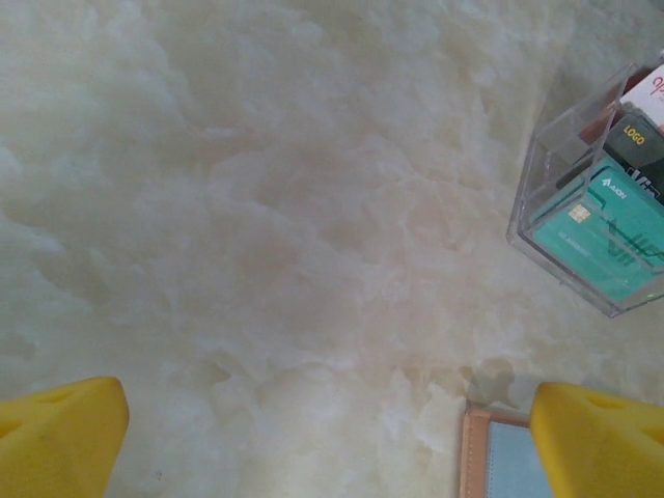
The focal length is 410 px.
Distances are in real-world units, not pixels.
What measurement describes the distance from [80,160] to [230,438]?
12.6cm

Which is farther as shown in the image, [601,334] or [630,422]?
[601,334]

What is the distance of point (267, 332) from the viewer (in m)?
0.178

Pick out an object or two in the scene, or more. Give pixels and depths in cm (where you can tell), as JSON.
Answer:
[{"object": "teal card", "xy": [612, 233], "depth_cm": 24.8}, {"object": "white card", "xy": [648, 88]}, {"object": "dark card", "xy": [634, 140], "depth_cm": 23.9}, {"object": "clear box", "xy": [535, 187]}]

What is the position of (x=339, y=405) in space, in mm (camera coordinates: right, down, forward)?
(7, 69, 184)

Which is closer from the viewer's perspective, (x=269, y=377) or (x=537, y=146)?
(x=269, y=377)

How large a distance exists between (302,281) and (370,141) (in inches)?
3.59

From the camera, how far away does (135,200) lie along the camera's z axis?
16.8 centimetres

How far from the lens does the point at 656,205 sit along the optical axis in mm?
237

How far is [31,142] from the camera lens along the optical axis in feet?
0.512

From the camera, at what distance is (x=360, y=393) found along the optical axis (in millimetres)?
190

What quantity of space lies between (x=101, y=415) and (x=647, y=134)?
0.300 meters

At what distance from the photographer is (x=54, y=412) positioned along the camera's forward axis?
0.239ft

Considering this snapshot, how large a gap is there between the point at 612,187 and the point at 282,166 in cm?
18.9

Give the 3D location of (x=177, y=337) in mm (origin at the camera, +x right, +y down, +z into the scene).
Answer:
(-59, 34, 162)

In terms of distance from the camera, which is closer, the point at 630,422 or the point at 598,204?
the point at 630,422

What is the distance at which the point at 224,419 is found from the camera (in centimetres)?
16.2

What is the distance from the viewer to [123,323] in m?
0.155
